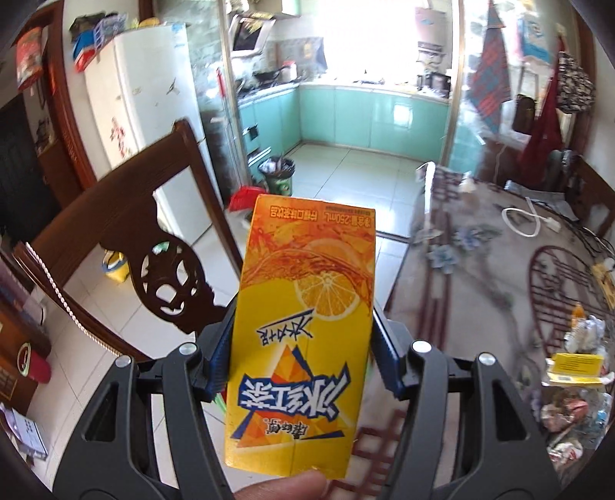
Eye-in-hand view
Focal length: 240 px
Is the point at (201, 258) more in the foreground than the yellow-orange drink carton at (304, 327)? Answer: no
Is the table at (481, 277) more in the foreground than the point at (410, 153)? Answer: yes
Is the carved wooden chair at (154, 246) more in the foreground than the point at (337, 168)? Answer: yes
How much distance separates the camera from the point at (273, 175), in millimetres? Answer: 1651 mm.
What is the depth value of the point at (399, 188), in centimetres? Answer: I'd estimate 190.9 cm.
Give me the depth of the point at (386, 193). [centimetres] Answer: Looks like 185.5 cm.
